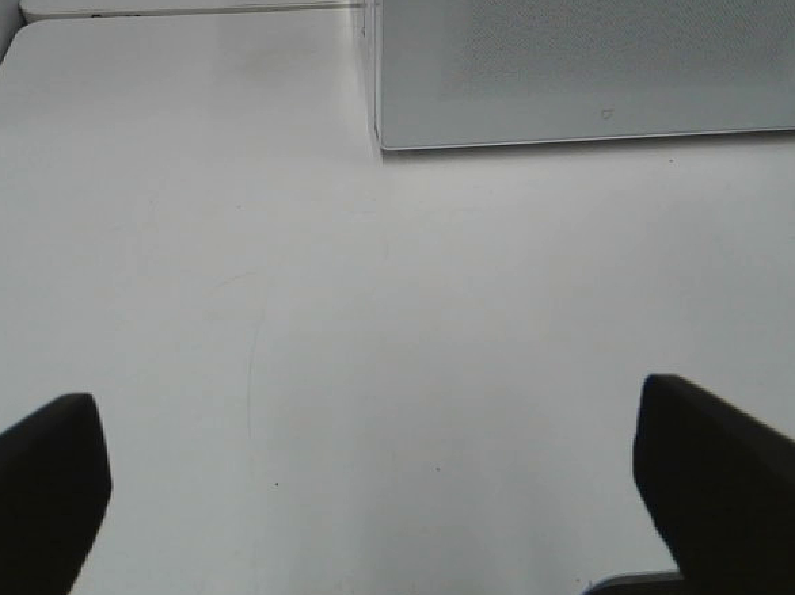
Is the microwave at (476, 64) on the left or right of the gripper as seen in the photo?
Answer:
right
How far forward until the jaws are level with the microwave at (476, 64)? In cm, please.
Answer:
40.4 centimeters
